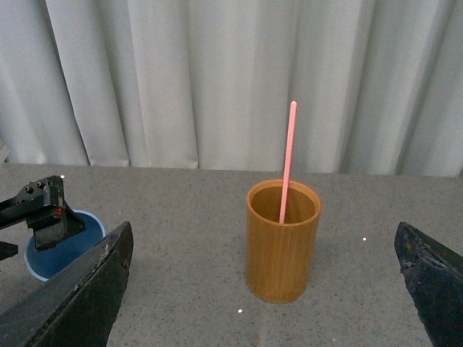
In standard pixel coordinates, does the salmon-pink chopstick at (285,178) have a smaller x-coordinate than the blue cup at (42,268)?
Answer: no
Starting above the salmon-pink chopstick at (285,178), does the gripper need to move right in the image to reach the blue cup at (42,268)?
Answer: no
